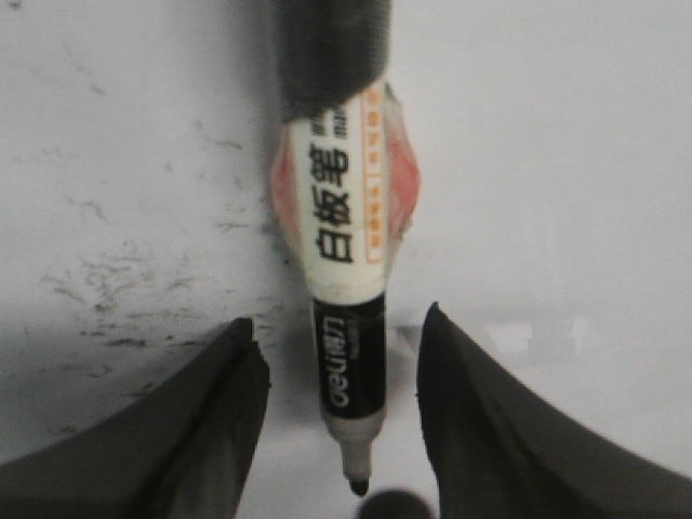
Query: Distance of the spot at (457, 303) from the lens (centimetres)?
Result: About 13.1 centimetres.
Query: i need the depth for the spot at (468, 260)
(in centimetres)
Result: About 12.5 centimetres.
Query: is the spot at (123, 91) closer than 20 centimetres to the camera
Write 1 for yes and 0 for no.
Result: 1
Query: Work out how far the spot at (453, 411) is from the camera's viewpoint. (in centimetres)
Result: About 10.1 centimetres.
Query: Between the spot at (403, 483) and the spot at (640, 108), which is further from where the shot was taken?
Result: The spot at (403, 483).
Query: Estimate, in the real 3D scene, the distance from the spot at (281, 213) to the spot at (403, 483). (in centimetres)
Result: About 10.0 centimetres.
Query: Give me the depth of the spot at (281, 213). (in centimetres)
Result: About 10.2 centimetres.
